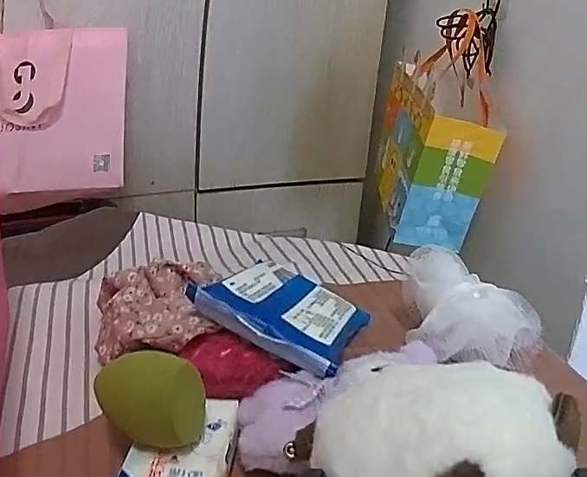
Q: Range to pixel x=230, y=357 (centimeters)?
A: 33 centimeters, roughly.
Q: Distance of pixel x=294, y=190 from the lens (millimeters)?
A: Close to 1260 millimeters.
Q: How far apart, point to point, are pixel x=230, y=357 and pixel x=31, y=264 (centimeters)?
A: That's roughly 28 centimeters.
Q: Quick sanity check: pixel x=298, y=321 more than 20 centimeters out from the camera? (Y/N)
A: Y
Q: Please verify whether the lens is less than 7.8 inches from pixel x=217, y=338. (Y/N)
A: N
